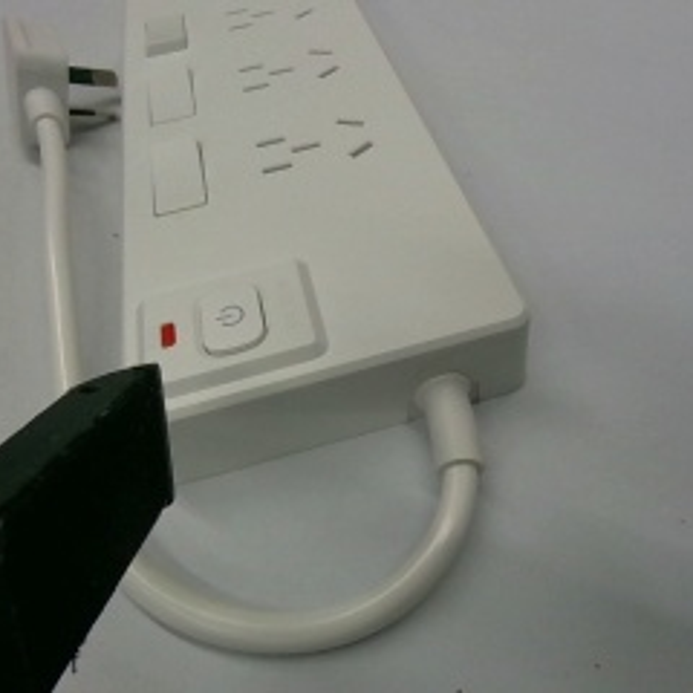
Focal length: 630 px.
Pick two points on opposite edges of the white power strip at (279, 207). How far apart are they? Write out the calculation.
Physical span: about 8.3 cm
Edges: (126, 250), (443, 162)
Span in pixels = sqrt((443 - 126)^2 + (250 - 162)^2) = 329 px
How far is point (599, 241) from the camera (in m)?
0.176
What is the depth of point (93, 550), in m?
0.071
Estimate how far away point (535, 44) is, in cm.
24.6
